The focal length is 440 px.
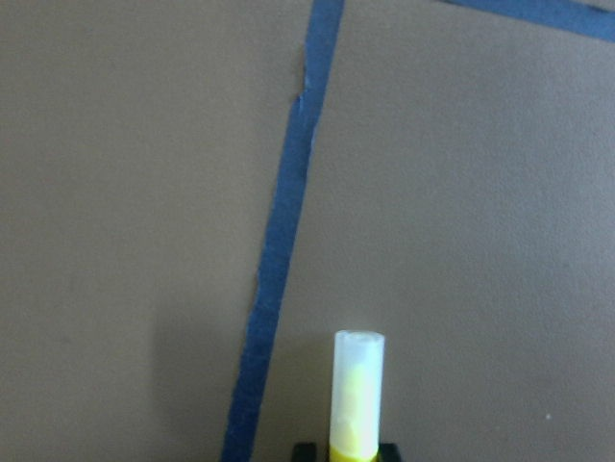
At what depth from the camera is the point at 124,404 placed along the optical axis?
15.1 centimetres

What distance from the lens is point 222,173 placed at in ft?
0.49

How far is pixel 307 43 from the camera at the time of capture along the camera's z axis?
148 mm

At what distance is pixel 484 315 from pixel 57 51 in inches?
6.64

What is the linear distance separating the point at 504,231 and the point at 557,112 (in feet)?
0.15

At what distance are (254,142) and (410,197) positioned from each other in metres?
0.06

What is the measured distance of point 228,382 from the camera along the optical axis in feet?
0.50

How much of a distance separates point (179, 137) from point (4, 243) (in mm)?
68

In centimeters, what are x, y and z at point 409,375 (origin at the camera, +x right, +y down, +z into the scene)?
(3.5, 5.1, 15.4)

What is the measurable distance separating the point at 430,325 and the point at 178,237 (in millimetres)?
91

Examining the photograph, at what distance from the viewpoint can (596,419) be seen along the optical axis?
15.7 cm

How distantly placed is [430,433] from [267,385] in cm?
5.9

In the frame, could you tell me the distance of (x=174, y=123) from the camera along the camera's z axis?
0.484 feet

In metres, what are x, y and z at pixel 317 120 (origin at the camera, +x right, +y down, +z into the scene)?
(0.003, -0.037, 0.149)

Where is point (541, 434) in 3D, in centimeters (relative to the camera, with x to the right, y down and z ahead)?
(8.2, 7.2, 15.6)

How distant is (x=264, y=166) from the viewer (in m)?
0.15

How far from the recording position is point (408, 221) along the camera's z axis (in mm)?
152

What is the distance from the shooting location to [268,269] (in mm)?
151
